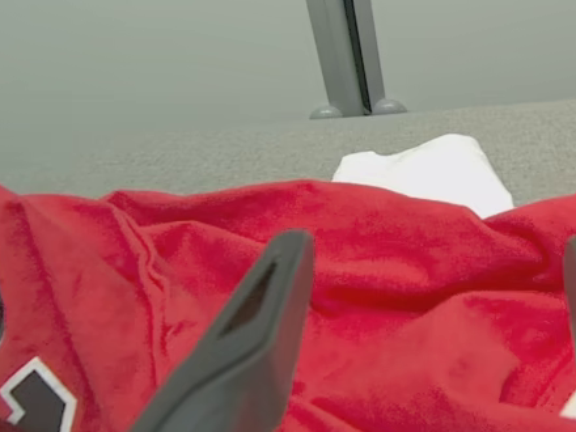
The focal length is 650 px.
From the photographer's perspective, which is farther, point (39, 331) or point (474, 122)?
point (474, 122)

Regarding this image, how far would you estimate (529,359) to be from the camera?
18.9 centimetres

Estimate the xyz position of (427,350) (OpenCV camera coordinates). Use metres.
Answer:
(0.036, 0.035, 0.166)

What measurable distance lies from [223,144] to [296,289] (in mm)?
323

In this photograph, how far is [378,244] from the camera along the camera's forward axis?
0.230 meters

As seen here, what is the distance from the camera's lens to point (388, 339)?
0.195 meters

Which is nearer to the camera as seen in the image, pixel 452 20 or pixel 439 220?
pixel 439 220

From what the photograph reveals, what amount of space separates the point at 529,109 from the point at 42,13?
21.69 inches

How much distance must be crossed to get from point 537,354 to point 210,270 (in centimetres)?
12.6

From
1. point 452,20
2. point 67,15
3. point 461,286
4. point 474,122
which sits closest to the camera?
point 461,286

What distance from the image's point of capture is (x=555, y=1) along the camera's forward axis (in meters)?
0.592

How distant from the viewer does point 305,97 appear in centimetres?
71.5

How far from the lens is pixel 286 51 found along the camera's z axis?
0.690 m

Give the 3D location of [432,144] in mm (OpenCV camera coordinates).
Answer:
(71, -36, 313)

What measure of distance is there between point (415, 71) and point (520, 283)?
1.649 ft

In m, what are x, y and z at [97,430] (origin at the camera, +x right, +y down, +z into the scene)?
(-0.049, 0.057, 0.185)

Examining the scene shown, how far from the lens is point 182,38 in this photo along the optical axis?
0.711 metres

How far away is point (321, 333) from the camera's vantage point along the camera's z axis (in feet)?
0.746

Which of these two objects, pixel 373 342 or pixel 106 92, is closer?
pixel 373 342

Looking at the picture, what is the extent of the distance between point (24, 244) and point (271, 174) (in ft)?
0.565

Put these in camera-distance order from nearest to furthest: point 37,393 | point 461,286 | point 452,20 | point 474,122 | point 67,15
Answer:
point 37,393
point 461,286
point 474,122
point 452,20
point 67,15

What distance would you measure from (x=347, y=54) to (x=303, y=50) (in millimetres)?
46

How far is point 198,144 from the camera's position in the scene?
42.1 centimetres
